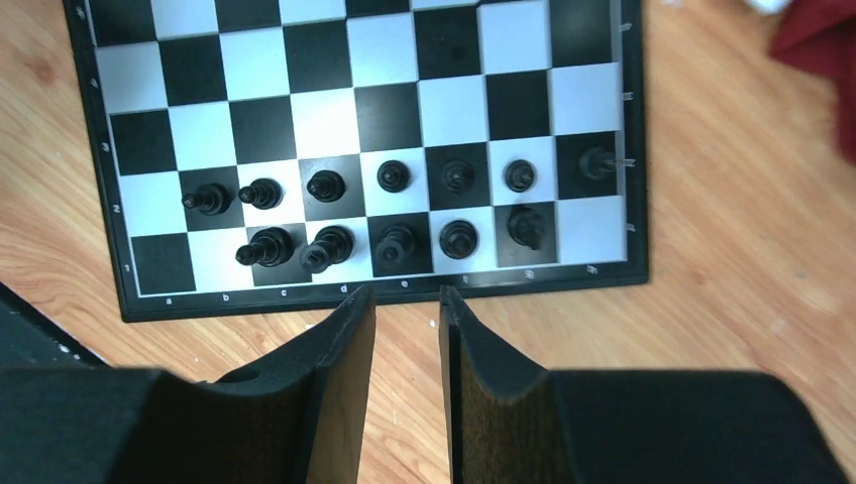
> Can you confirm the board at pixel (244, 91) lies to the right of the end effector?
No
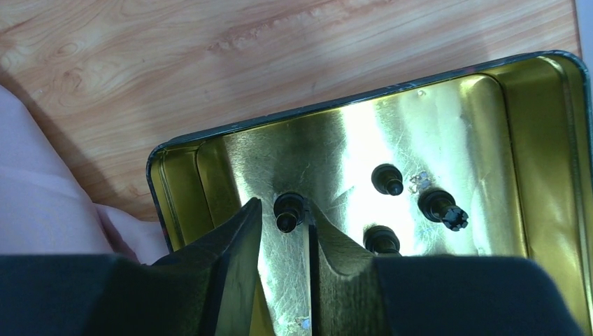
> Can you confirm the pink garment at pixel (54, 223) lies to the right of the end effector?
No
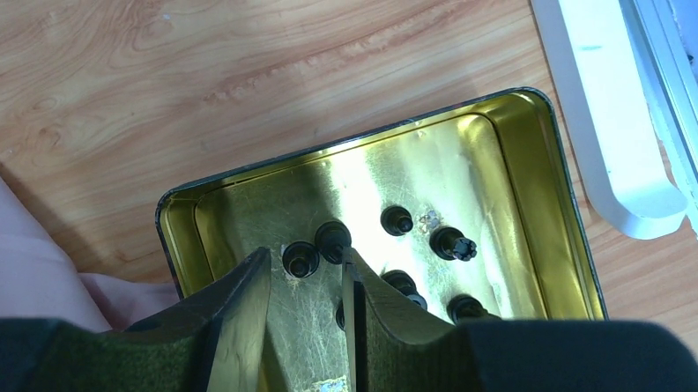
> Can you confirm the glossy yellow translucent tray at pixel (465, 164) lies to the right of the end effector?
Yes
